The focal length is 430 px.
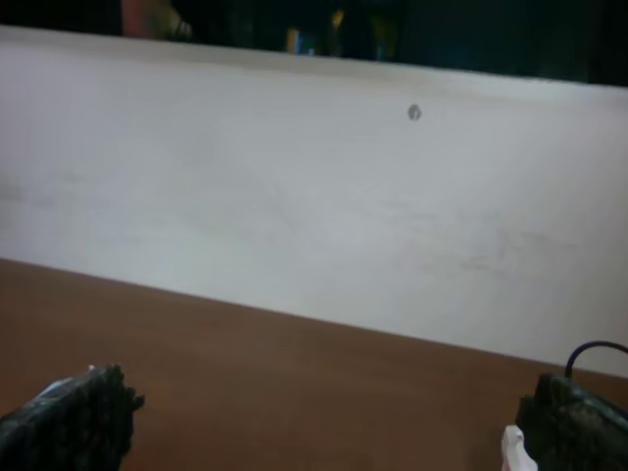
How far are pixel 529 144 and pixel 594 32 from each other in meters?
0.16

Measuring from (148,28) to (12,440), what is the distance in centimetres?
69.5

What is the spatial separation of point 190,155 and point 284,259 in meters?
0.21

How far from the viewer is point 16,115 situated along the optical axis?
2.301ft

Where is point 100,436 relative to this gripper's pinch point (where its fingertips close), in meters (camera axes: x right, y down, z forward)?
(-0.047, 0.006, -0.008)

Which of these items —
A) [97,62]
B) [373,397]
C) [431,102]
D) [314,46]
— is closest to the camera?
[373,397]

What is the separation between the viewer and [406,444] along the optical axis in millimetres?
448

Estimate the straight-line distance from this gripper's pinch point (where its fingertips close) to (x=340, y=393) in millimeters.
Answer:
455

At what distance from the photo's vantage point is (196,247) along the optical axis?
698 mm

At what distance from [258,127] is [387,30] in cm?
22.2

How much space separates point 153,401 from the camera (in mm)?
479

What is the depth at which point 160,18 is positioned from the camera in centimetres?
63.1

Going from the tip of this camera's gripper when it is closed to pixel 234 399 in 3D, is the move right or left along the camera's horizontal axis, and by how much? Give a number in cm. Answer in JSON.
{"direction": "left", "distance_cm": 9.4}

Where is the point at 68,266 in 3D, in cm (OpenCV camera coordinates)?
(-43.2, 5.4, 76.6)

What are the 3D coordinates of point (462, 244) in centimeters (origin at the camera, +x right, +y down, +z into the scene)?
(21.4, 1.2, 60.0)

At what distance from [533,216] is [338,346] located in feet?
1.08

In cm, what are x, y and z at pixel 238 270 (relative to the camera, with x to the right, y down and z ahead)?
(-12.0, 5.6, 69.2)

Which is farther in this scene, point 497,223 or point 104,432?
point 497,223

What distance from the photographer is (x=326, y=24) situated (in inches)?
22.91

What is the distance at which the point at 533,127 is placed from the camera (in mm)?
537

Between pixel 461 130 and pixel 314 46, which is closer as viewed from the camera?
pixel 461 130

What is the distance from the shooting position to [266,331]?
636 mm

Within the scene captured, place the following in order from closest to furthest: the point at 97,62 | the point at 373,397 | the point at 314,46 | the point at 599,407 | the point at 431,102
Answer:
the point at 599,407
the point at 373,397
the point at 431,102
the point at 314,46
the point at 97,62

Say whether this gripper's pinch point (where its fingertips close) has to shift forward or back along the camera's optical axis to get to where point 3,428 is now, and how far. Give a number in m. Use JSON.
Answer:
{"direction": "back", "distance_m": 0.027}

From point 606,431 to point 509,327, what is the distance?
0.61m

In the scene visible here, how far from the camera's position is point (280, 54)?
58.6 centimetres

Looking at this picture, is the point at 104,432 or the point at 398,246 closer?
the point at 104,432
